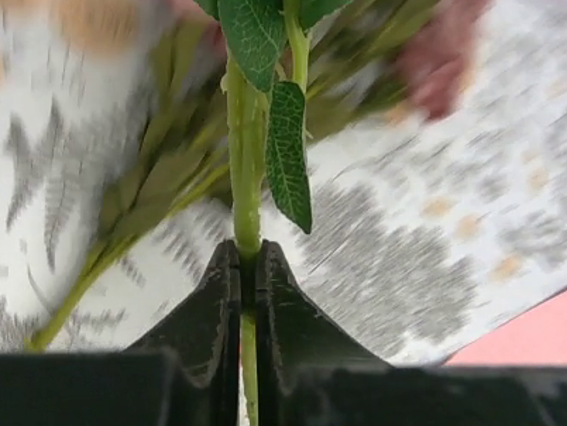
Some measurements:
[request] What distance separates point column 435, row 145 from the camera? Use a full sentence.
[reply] The range from the camera to point column 435, row 145 is 34.2 centimeters.
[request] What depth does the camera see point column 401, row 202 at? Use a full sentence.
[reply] In this image, the depth of point column 401, row 202 is roughly 33.5 centimeters.
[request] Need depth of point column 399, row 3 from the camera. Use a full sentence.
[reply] Looking through the camera, point column 399, row 3 is about 27.6 centimeters away.
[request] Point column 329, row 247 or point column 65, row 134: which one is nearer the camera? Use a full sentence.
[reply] Of the two, point column 329, row 247 and point column 65, row 134, the one nearest the camera is point column 65, row 134.
